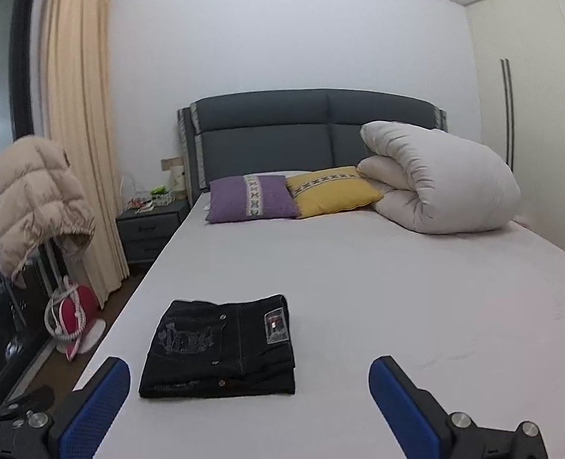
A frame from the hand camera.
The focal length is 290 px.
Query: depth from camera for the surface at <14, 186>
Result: About 84.5 centimetres.
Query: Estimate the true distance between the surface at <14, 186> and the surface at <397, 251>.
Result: About 155.1 centimetres.
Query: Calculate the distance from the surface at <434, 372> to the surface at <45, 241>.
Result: About 160.4 centimetres.
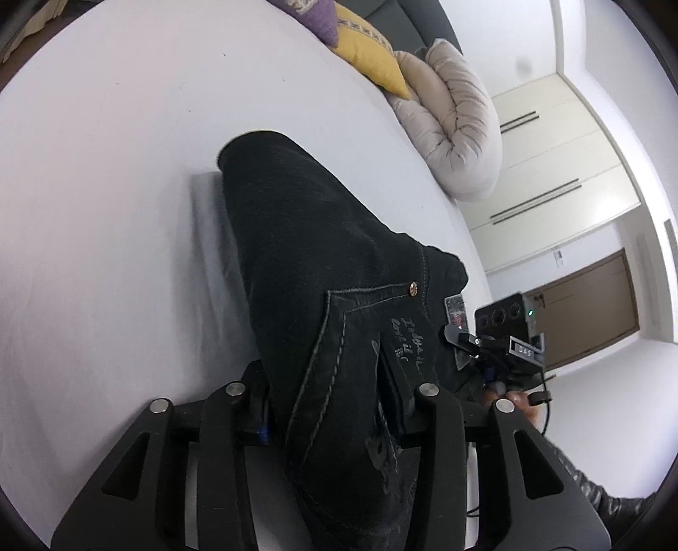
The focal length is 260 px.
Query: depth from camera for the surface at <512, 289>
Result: About 219.1 centimetres.
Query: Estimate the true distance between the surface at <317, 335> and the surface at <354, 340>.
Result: About 1.6 centimetres.
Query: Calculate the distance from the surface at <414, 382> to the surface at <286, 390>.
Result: About 4.4 centimetres.
